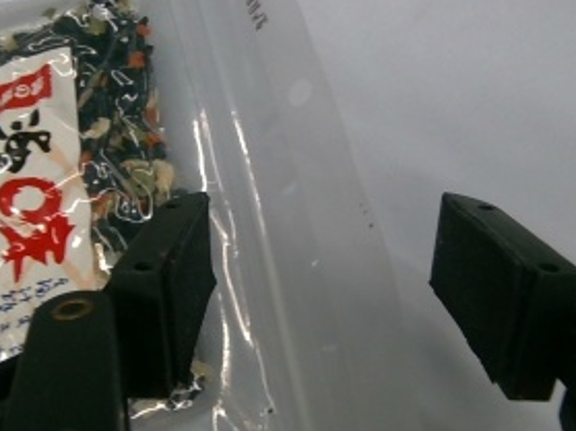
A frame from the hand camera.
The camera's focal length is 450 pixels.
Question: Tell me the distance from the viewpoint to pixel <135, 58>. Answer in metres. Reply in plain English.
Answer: Pixel <135, 58> lies at roughly 0.154 metres from the camera.

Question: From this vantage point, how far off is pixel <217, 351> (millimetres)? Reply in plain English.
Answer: From the lens, pixel <217, 351> is about 125 millimetres away.

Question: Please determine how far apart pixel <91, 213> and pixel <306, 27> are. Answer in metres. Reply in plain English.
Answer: The real-world distance between pixel <91, 213> and pixel <306, 27> is approximately 0.096 metres.

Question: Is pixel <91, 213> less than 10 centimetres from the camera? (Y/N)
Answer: N

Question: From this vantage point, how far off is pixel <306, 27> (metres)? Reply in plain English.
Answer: Pixel <306, 27> lies at roughly 0.158 metres from the camera.

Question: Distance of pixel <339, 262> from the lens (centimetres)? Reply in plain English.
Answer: Pixel <339, 262> appears at a camera distance of 13.0 centimetres.

